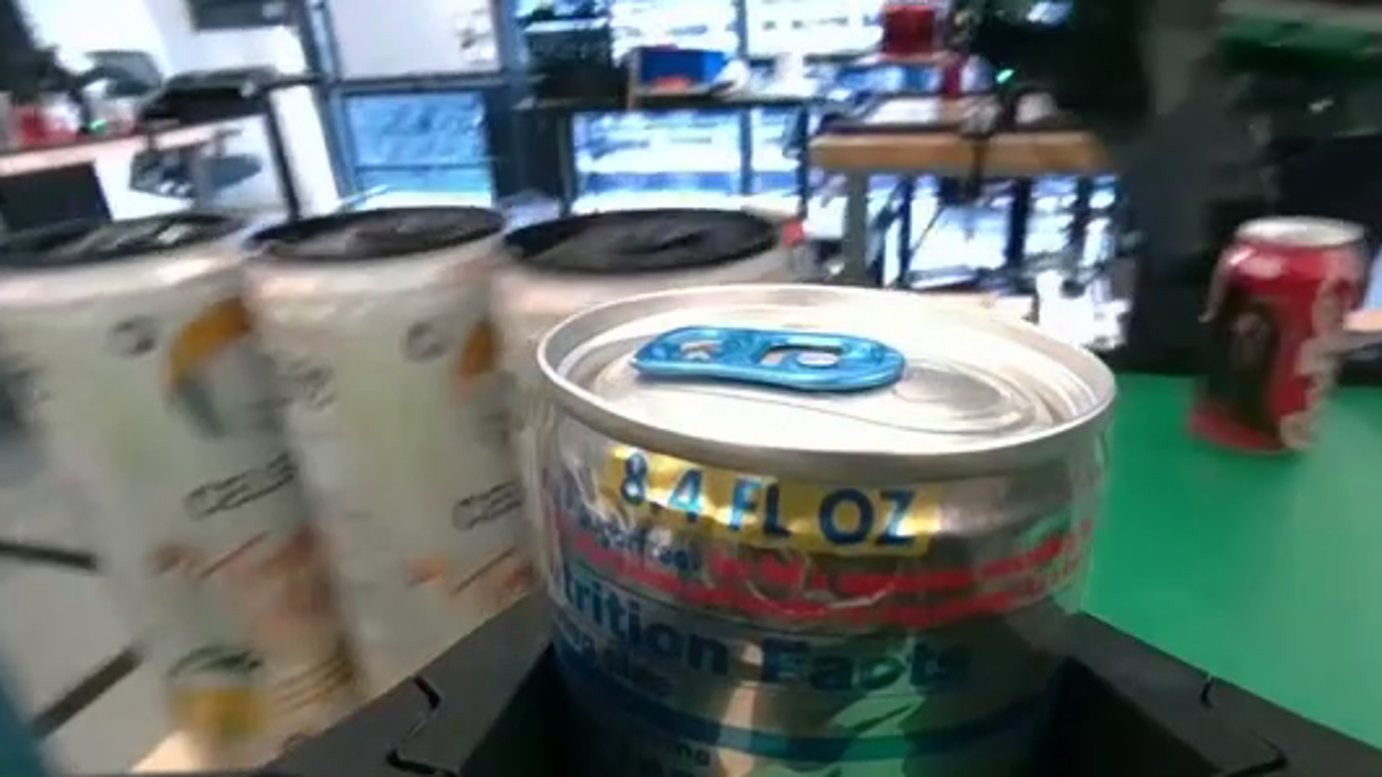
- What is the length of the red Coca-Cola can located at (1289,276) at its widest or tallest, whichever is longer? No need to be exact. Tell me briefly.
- It's about 0.14 metres long.
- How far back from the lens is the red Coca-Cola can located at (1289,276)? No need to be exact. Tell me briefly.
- About 0.45 metres from the camera.
